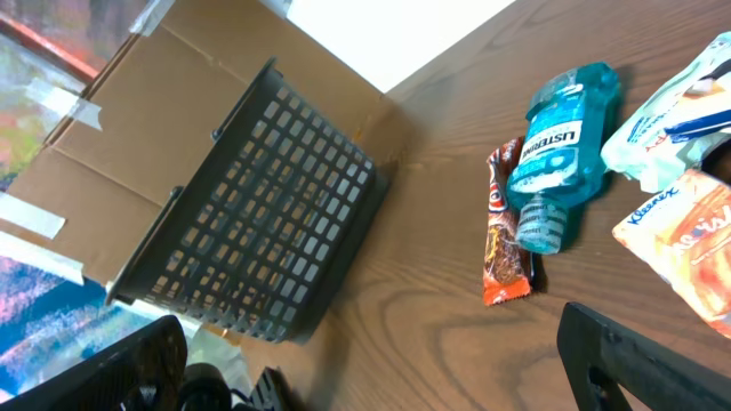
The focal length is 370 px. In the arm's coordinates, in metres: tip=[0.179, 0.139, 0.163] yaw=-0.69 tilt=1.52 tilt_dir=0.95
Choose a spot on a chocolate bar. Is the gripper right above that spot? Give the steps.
Chocolate bar: pixel (503, 244)
Spot straight below the gripper: below the picture
Gap right in the picture ~ -0.011 m
Gap up in the picture ~ 0.178 m
Picture right, in the arm's axes = (cos(yaw), sin(yaw)) = (cos(-0.69), sin(-0.69)) = (0.771, -0.637)
Picture up, in the arm's axes = (-sin(yaw), cos(yaw)) = (0.637, 0.771)
Move = gap right * picture right + gap up * picture up = -0.011 * (0.771, -0.637) + 0.178 * (0.637, 0.771) = (0.105, 0.144) m
New position = tip + move = (0.179, 0.139) + (0.105, 0.144) = (0.284, 0.283) m
Distance to move = sqrt(0.105**2 + 0.144**2) = 0.178 m
Lined up (within 0.02 m)? 0.178 >= 0.02, so no
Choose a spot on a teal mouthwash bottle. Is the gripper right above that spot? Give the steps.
Teal mouthwash bottle: pixel (560, 137)
Spot straight below the gripper: below the picture
Gap right in the picture ~ 0.076 m
Gap up in the picture ~ 0.212 m
Picture right, in the arm's axes = (cos(yaw), sin(yaw)) = (cos(-0.69), sin(-0.69)) = (0.771, -0.637)
Picture up, in the arm's axes = (-sin(yaw), cos(yaw)) = (0.637, 0.771)
Move = gap right * picture right + gap up * picture up = 0.076 * (0.771, -0.637) + 0.212 * (0.637, 0.771) = (0.194, 0.115) m
New position = tip + move = (0.179, 0.139) + (0.194, 0.115) = (0.373, 0.254) m
Distance to move = sqrt(0.194**2 + 0.115**2) = 0.226 m
Lined up (within 0.02 m)? 0.226 >= 0.02, so no
